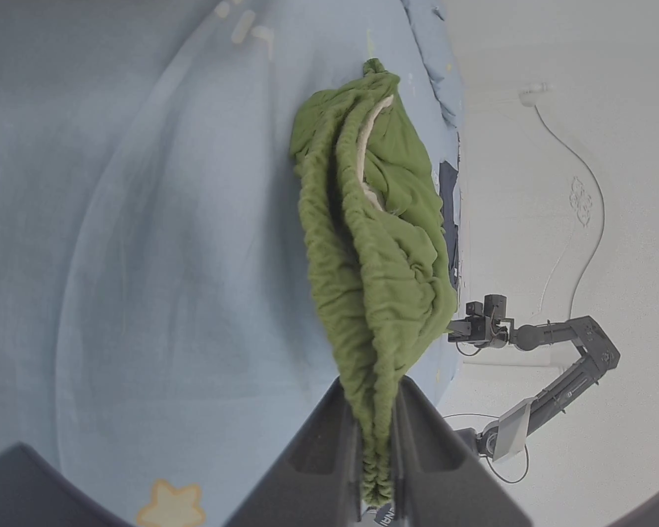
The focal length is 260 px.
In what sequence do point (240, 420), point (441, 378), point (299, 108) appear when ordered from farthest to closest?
point (441, 378) > point (299, 108) > point (240, 420)

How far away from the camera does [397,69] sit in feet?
1.11

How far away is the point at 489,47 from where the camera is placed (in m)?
1.14

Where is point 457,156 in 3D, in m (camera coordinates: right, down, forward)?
(0.571, -0.487, 1.007)

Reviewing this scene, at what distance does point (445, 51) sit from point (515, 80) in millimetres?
901

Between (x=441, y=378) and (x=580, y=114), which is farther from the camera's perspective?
(x=580, y=114)

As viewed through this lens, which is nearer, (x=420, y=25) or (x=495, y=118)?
(x=420, y=25)

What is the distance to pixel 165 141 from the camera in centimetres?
8.8

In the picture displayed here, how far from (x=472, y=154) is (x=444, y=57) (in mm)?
610

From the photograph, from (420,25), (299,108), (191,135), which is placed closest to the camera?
(191,135)

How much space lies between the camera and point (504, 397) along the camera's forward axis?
0.77 meters

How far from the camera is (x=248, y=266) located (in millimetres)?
131

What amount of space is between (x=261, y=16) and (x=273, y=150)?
8.6 cm

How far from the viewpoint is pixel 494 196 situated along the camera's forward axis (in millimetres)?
955

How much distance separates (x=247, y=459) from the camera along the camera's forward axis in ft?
0.40

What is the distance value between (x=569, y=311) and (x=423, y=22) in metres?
1.09

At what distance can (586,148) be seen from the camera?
726mm

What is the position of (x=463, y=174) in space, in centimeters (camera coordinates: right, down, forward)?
(62.0, -41.5, 105.4)

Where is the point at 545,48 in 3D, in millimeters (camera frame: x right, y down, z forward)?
(1260, -1302, 880)

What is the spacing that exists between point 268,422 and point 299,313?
0.07m

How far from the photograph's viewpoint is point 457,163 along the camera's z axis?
97.8 cm

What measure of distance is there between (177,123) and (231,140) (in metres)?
0.03
